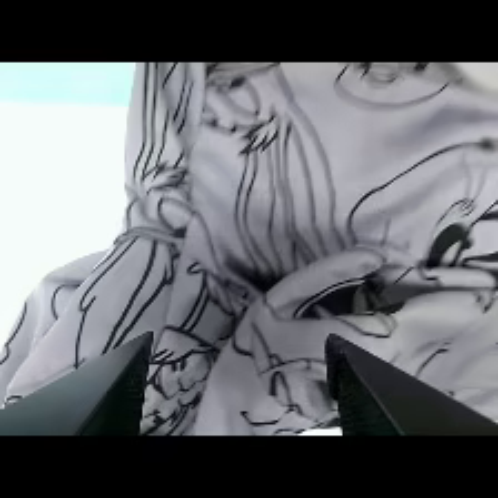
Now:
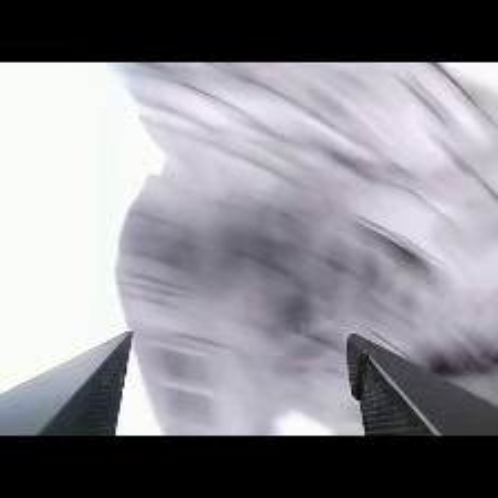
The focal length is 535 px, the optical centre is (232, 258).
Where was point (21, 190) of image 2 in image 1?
out of view
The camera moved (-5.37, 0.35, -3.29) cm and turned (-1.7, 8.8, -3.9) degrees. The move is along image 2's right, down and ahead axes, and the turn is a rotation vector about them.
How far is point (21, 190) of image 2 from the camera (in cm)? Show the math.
In image 1: out of view, so can't triangulate
Depth by eye ≈ 29.2 cm
